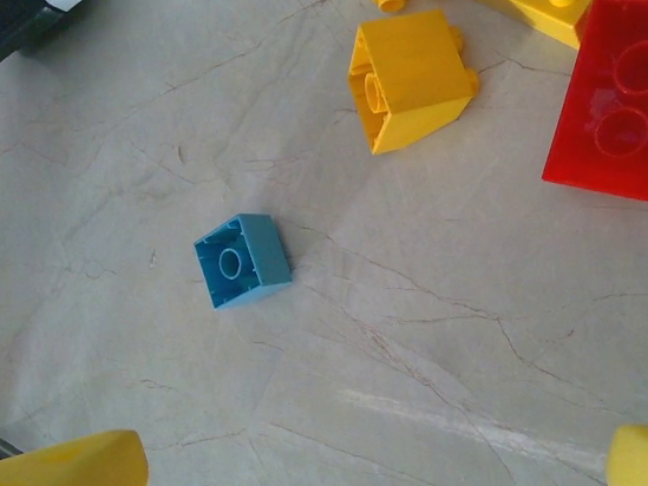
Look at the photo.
To measure how far the yellow brick at (552, 13) is from the gripper, holding the tape's zero end at the yellow brick at (552, 13), which way would the tape run as seen from the camera, right or left?
Left.
Would a coin placed midway between the yellow brick at (552, 13) and the yellow lego at (411, 84) be on the right of the yellow lego at (411, 84) in the photo?
Yes.
